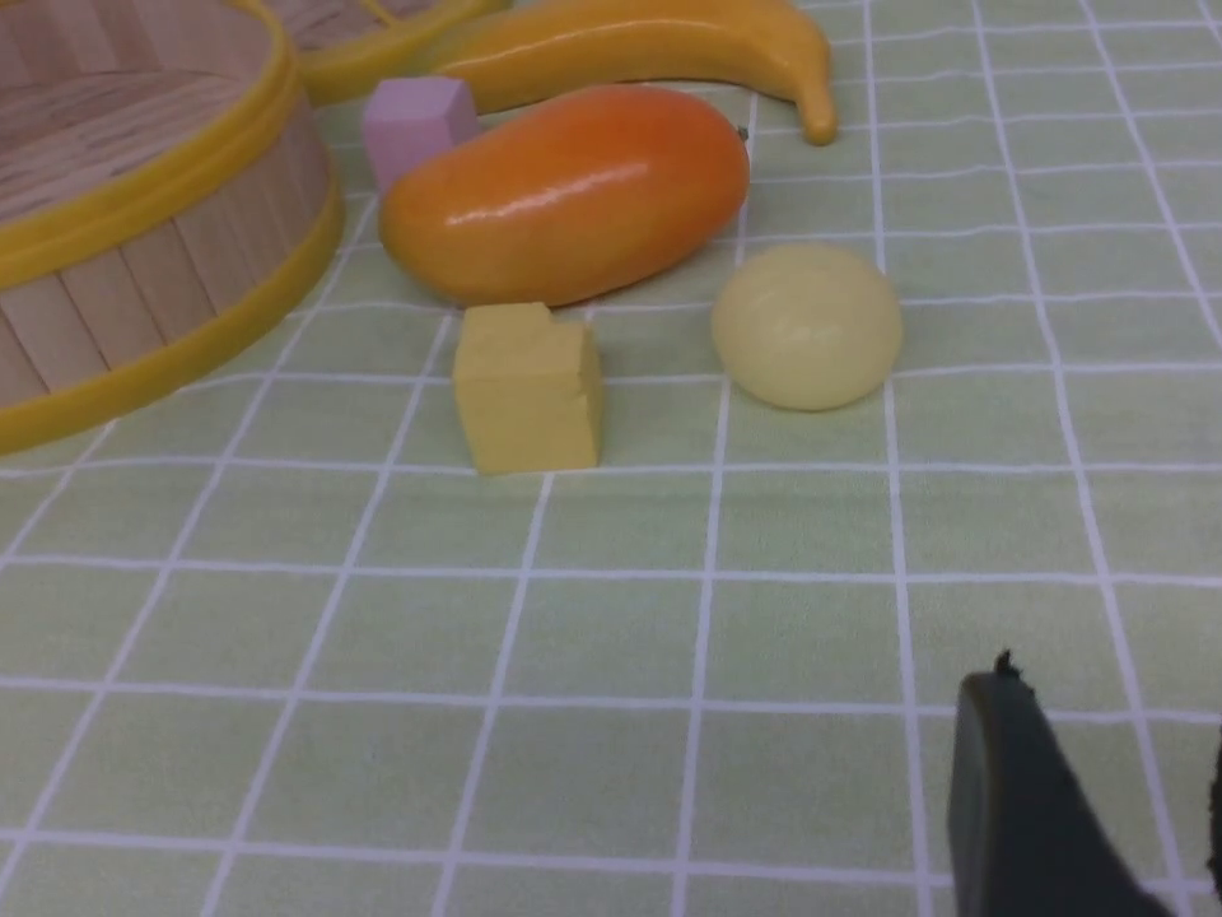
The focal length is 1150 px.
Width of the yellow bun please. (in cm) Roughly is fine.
5
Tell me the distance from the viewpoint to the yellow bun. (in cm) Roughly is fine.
32
